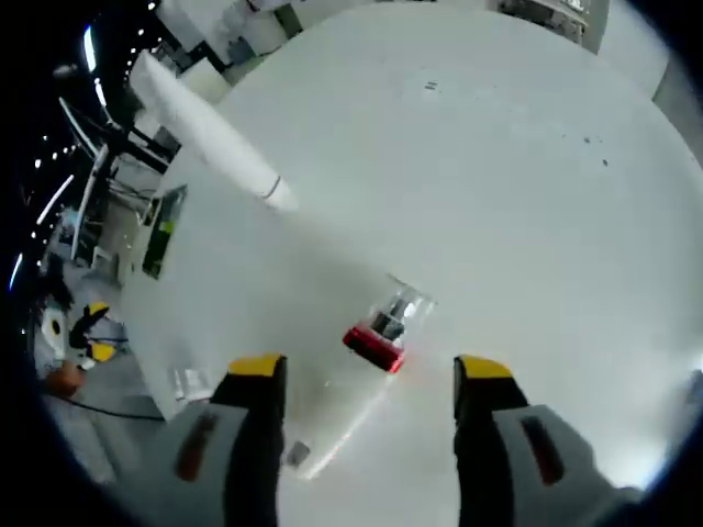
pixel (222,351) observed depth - 0.180 m
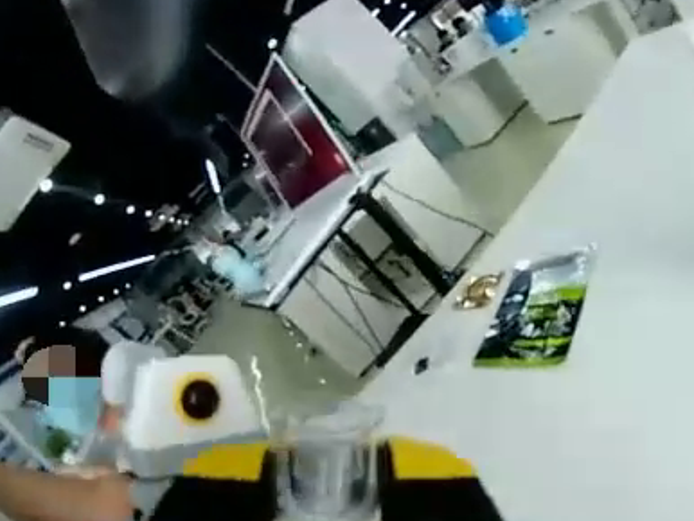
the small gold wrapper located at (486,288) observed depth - 0.462 m
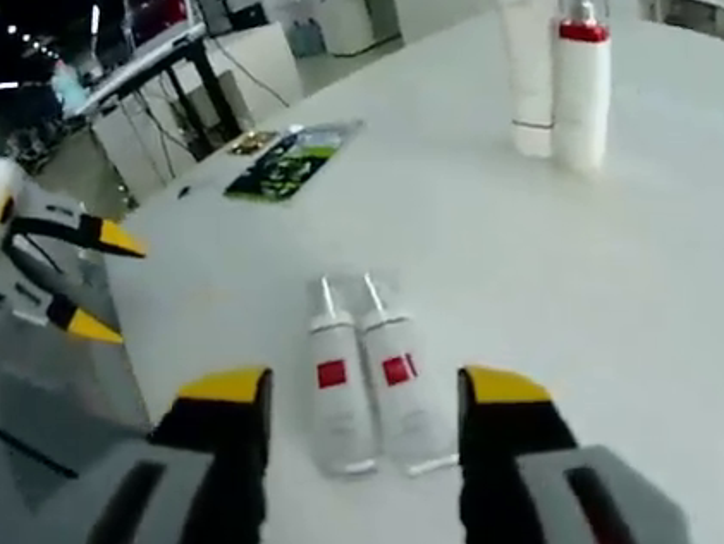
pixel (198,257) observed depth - 0.320 m
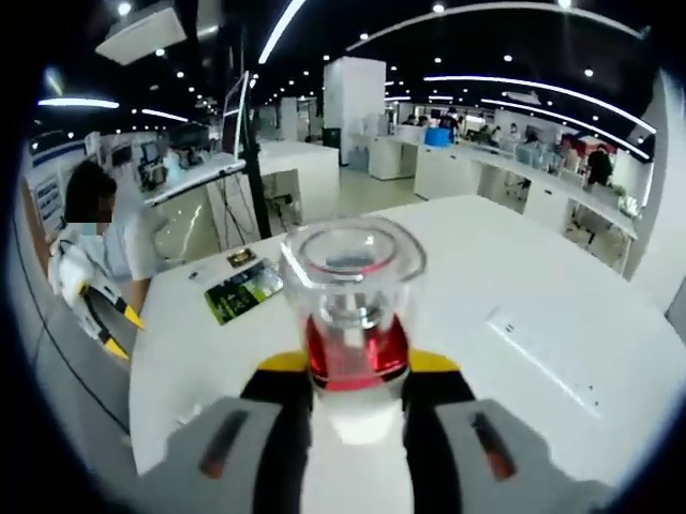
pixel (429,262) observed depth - 0.439 m
